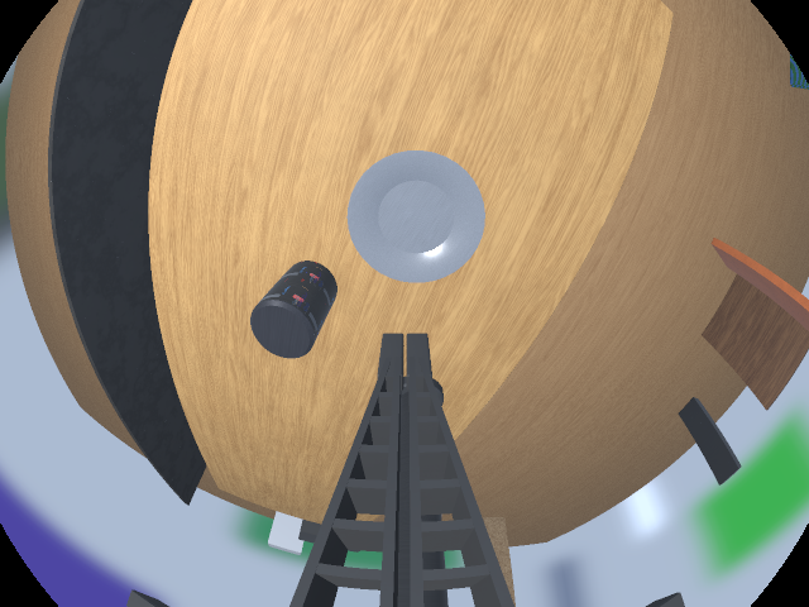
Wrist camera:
How far forward must the end effector still travel before its fingertips draw even with the can at [295, 310] (centimetres)? Roughly is fine. Spell it out.
thirteen centimetres
How far forward must the end effector still travel before its fingertips draw even with pixel [510, 366] (centimetres)? Roughly is fine. Spell it out.
twenty-four centimetres
How far forward must the end effector still travel before its fingertips draw even with pixel [171, 111] (centimetres)? Roughly is fine. Spell it out.
twenty-three centimetres
How far forward must the end effector still travel before its fingertips draw even with the plate at [416, 216] (centimetres)? Roughly is fine. Spell it out.
twenty-two centimetres
How far forward must the end effector still travel before its fingertips draw even with pixel [225, 240] (centimetres)? Roughly is fine. Spell it out.
twenty-four centimetres
What planar nudge makes the fingers point straight at pixel [510, 366] (centimetres)? Roughly is fine. Spell it out.
right by seventeen centimetres, down by twenty-one centimetres
Pixel [171, 111] is to the right of the end effector, true? True or false?
false
